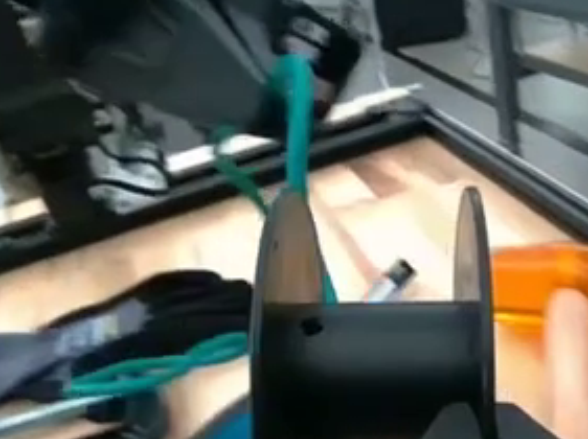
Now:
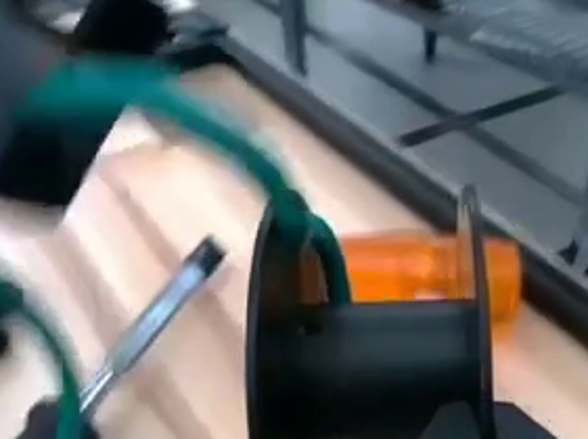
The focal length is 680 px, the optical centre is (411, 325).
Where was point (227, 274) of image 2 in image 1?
[416, 287]
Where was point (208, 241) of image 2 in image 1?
[403, 264]
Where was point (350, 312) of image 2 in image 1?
moved
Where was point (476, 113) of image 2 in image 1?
out of view
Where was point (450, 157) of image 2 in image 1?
out of view
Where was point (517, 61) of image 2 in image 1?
out of view
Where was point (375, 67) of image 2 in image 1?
out of view
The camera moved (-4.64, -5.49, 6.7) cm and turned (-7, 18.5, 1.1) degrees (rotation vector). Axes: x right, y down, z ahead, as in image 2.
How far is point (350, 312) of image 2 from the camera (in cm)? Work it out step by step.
In image 1: it moved, so can't triangulate
Estimated depth ≈ 12.5 cm
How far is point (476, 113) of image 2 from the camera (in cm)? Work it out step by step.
In image 1: out of view, so can't triangulate
Estimated depth ≈ 215.6 cm
